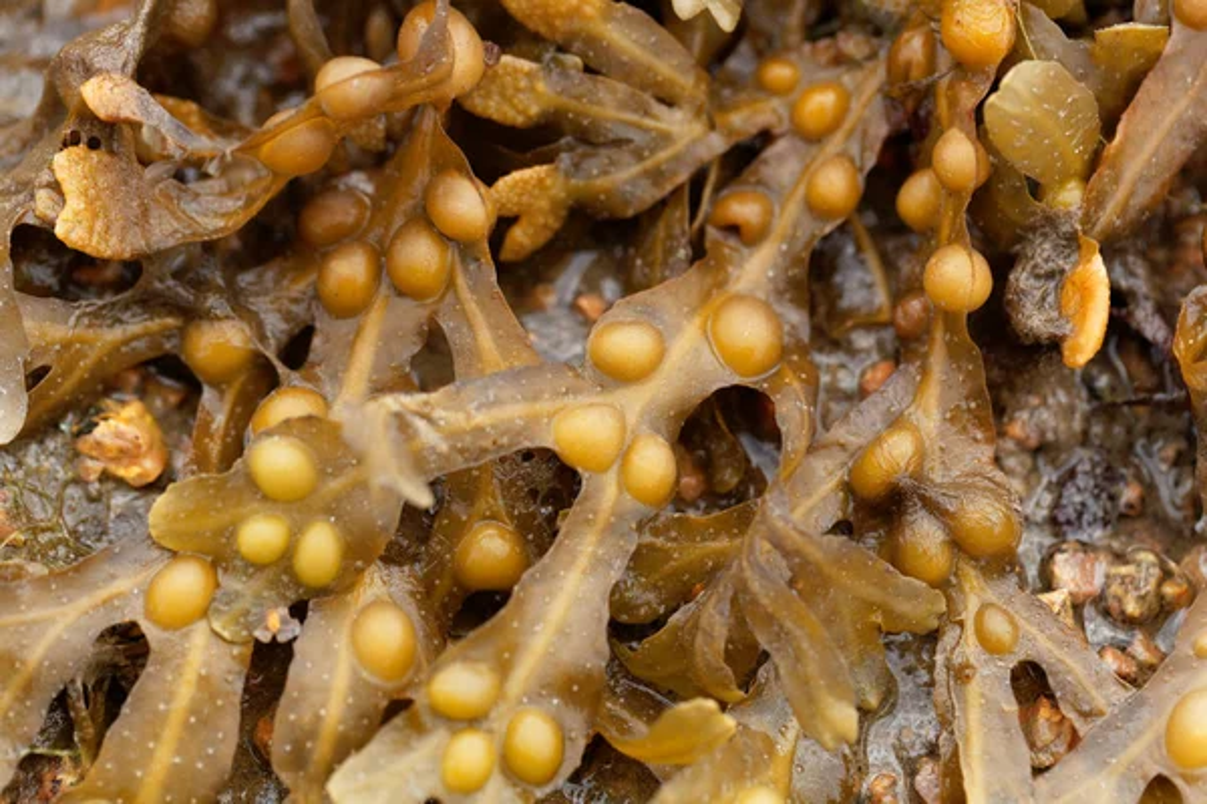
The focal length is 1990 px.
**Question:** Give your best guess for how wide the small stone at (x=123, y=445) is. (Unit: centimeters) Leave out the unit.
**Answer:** 1.5

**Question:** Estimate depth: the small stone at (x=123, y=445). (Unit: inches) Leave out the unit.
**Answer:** 13.0

